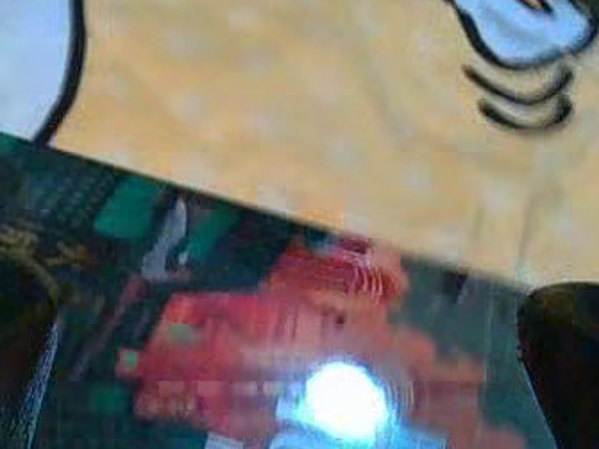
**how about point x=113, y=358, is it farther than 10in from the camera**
Nope

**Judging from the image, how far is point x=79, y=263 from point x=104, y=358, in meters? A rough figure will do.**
Approximately 0.03m

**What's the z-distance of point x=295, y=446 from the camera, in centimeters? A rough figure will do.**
Approximately 16cm

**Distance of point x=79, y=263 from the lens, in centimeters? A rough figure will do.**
Approximately 17cm

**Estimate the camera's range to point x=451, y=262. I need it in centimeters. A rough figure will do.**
Approximately 21cm

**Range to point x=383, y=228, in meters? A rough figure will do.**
Approximately 0.21m

